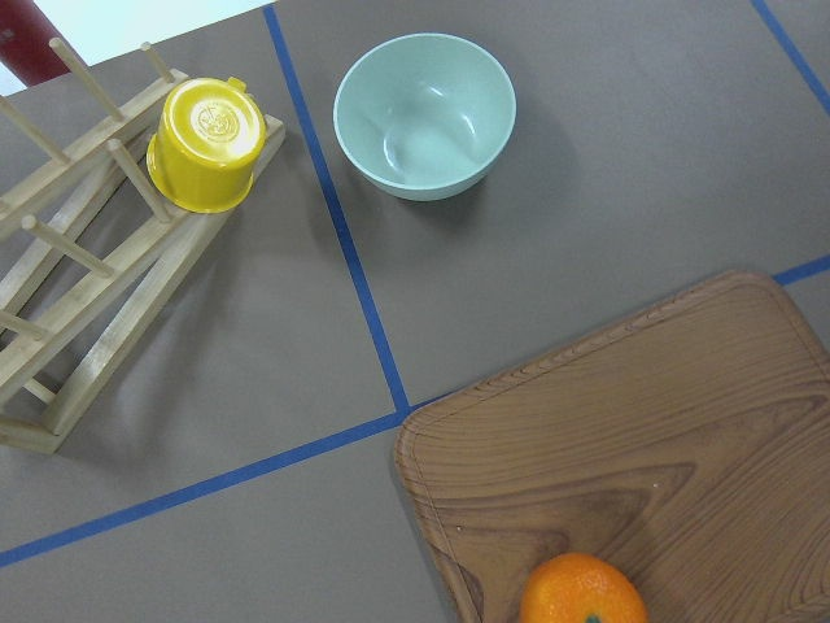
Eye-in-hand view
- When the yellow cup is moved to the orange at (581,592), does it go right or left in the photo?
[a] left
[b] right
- [b]
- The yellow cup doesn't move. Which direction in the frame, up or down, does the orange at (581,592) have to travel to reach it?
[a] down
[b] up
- [b]
